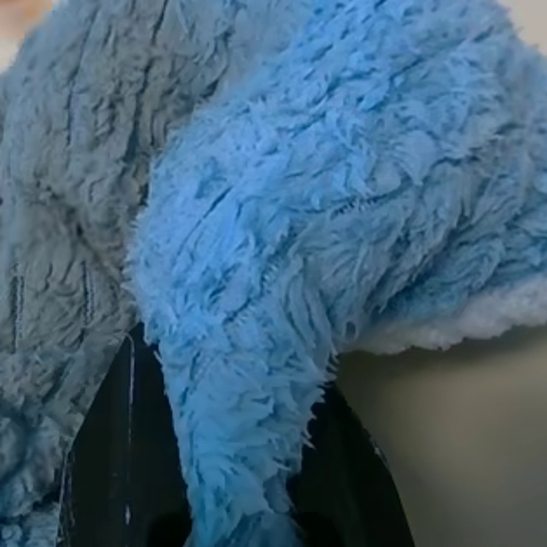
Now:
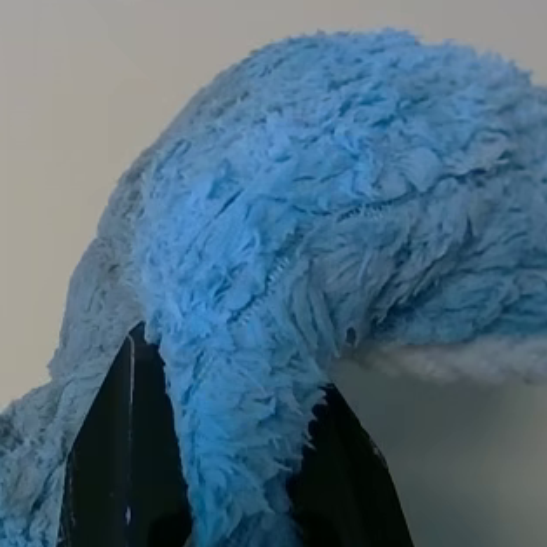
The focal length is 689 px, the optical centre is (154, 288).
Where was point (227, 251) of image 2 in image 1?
moved
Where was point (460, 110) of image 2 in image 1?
moved
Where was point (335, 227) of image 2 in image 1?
moved
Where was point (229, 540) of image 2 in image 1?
moved
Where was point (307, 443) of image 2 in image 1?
on the gripper
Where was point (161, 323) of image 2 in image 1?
moved
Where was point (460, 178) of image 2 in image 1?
moved
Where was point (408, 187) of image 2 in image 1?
moved
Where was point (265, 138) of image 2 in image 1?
moved
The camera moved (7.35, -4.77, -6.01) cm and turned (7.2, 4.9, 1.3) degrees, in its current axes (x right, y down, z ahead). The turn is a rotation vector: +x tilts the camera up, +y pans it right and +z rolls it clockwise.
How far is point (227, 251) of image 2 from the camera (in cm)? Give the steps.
In image 1: it moved, so can't triangulate
Estimated depth ~ 9.1 cm
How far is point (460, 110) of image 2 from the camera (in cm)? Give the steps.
In image 1: it moved, so can't triangulate
Estimated depth ~ 9.8 cm
